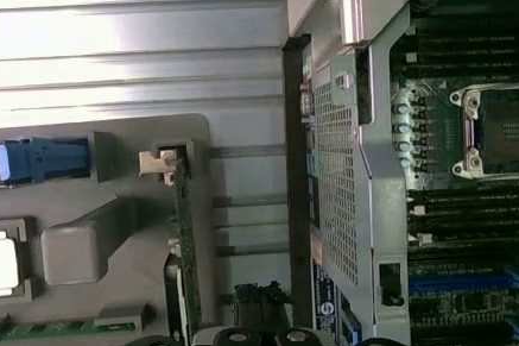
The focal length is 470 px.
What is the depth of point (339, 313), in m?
0.36
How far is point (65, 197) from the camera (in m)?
0.37
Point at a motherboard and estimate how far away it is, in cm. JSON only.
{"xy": [506, 100], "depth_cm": 36.2}
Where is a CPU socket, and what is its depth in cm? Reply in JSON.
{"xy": [514, 121], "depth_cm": 36.3}
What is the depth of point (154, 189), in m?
0.37
